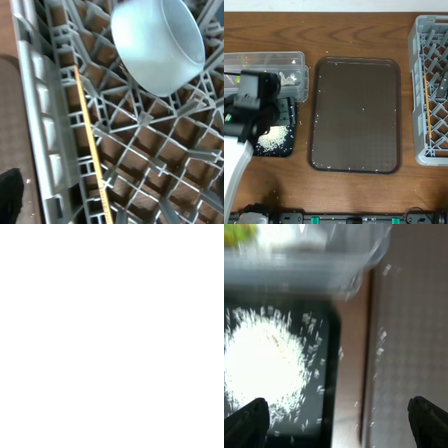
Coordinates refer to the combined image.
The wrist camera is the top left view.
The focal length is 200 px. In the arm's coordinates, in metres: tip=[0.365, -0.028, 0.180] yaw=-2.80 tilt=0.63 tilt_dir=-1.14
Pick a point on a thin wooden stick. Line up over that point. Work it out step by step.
Thin wooden stick: pixel (91, 149)
Where the gripper would land: (127, 164)
Offset right in the image ≈ -0.045 m
Offset up in the image ≈ 0.019 m
Image right, in the arm's axes = (cos(yaw), sin(yaw)) = (cos(-2.80), sin(-2.80)) = (-0.942, -0.335)
Image up, in the arm's axes = (-sin(yaw), cos(yaw)) = (0.335, -0.942)
Move = offset right × image right + offset up × image up = -0.045 × (-0.942, -0.335) + 0.019 × (0.335, -0.942) = (0.049, -0.003) m
Goal = tip + move = (0.365, -0.028) + (0.049, -0.003) = (0.414, -0.031) m
Length of the move = √(0.049² + (-0.003)²) = 0.049 m
Already lined up (within 0.02 m)? 0.049 ≥ 0.02, so no
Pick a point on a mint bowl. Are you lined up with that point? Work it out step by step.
Mint bowl: pixel (160, 46)
Where the gripper would land: (127, 164)
Offset right in the image ≈ 0.034 m
Offset up in the image ≈ 0.111 m
Image right, in the arm's axes = (cos(yaw), sin(yaw)) = (cos(-2.80), sin(-2.80)) = (-0.942, -0.335)
Image up, in the arm's axes = (-sin(yaw), cos(yaw)) = (0.335, -0.942)
Move = offset right × image right + offset up × image up = 0.034 × (-0.942, -0.335) + 0.111 × (0.335, -0.942) = (0.005, -0.116) m
Goal = tip + move = (0.365, -0.028) + (0.005, -0.116) = (0.370, -0.144) m
Length of the move = √(0.005² + (-0.116)²) = 0.116 m
Lined up (within 0.02 m)? 0.116 ≥ 0.02, so no
